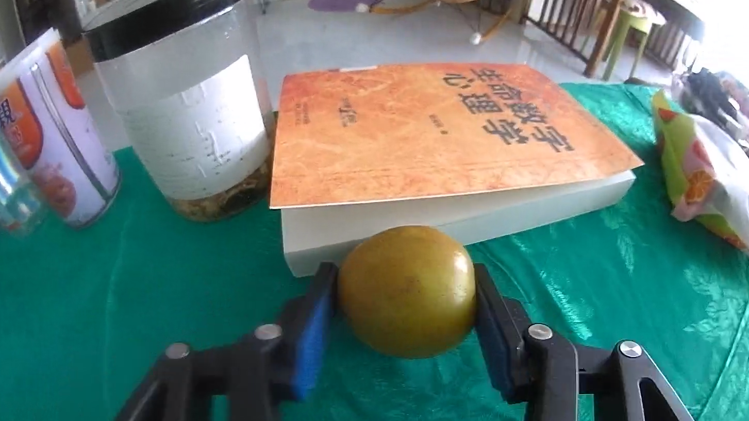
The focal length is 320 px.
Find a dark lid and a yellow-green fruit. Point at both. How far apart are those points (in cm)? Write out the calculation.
Dark lid: pixel (165, 6), depth ~ 7.3 cm
Yellow-green fruit: pixel (405, 285), depth ~ 9.1 cm
Difference across the image ~ 12.2 cm
Depth difference = 9.1 - 7.3 = 1.8 cm
Straight-line distance = sqrt(difference across the image**2 + depth difference**2) = sqrt(12.2**2 + 1.8**2) = 12.3 cm
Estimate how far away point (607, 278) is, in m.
0.139
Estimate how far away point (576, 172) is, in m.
0.142
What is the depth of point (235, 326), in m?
0.114
